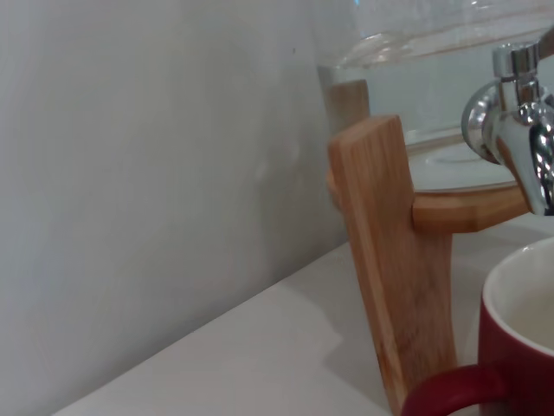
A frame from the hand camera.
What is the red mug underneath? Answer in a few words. Under the shiny metal tap
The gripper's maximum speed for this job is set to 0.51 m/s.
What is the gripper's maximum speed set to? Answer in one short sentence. The gripper's maximum speed is set to 0.51 m/s.
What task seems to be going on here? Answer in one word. Pouring
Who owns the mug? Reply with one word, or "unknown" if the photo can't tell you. Unknown
depth from camera for pixel (135,292)
Tell me briefly. Pixel (135,292) lies at roughly 361mm from the camera.
Compared with the stand leg near (394,269), is the faucet near (518,130) farther from the camera? (yes/no) No
